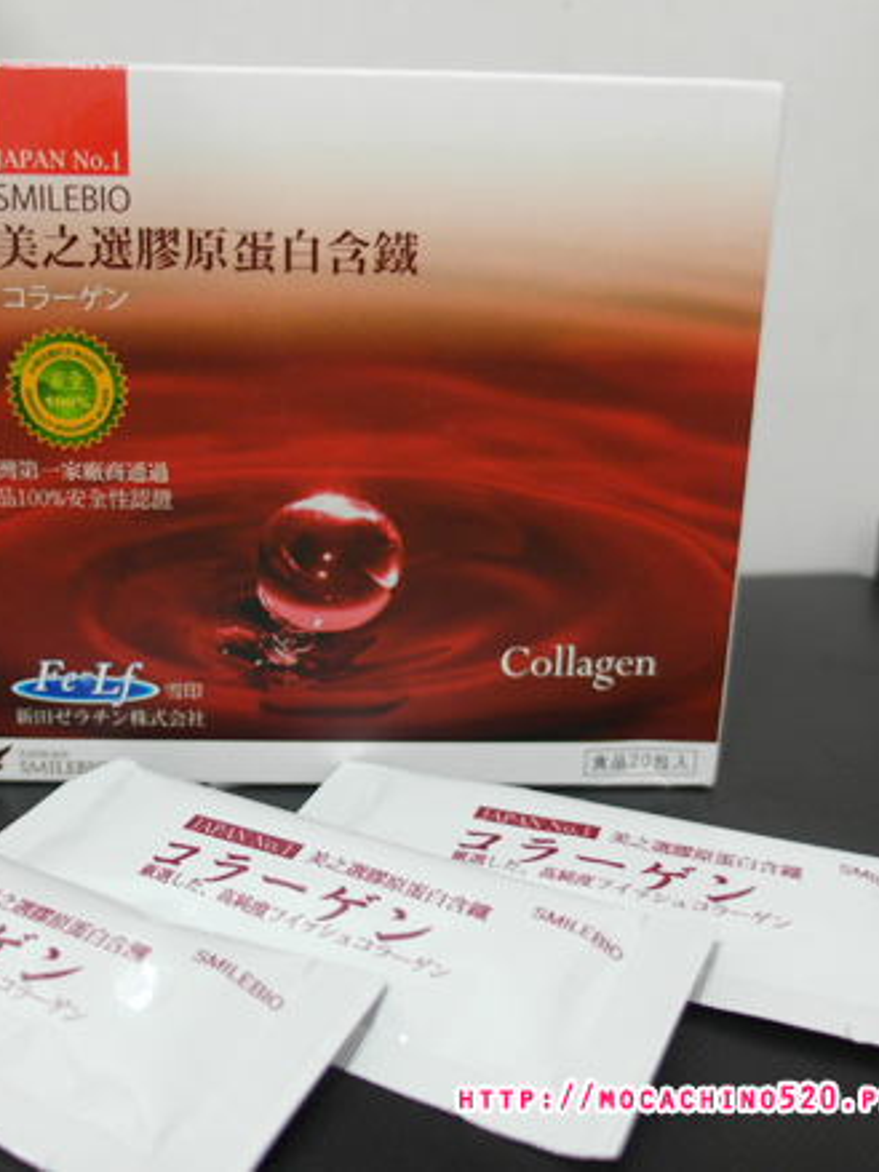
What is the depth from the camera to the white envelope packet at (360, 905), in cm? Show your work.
Opposite edges: (0, 846), (668, 1044)
Actual size across the view ≈ 10.7 cm
Apparent size = sqrt((668 - 0)^2 + (1044 - 846)^2) = 697 px
Focal length ≈ 1110 px
Depth = focal length * actual size / apparent size = 1110 * 10.7 / 697 = 17.0 cm
